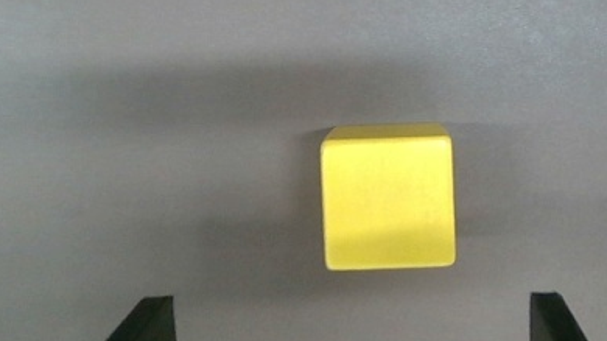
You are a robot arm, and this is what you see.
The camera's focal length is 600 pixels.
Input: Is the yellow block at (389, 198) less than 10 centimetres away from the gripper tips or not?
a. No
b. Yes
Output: b
